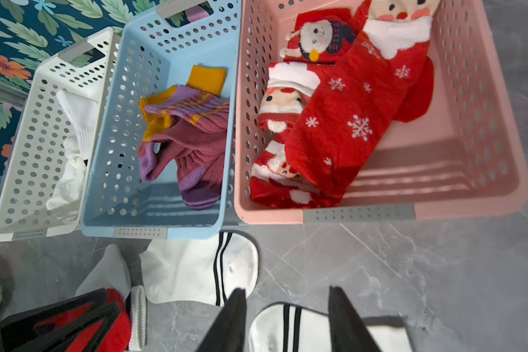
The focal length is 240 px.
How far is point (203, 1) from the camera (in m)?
0.32
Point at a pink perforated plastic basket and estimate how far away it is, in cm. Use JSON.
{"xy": [444, 166], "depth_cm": 23.3}
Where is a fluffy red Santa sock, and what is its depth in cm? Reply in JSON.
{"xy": [343, 122], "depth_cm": 23.3}
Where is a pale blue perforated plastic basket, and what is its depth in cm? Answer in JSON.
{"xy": [133, 208], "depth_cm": 34.3}
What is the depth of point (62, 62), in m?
0.43
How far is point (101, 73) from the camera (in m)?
0.46
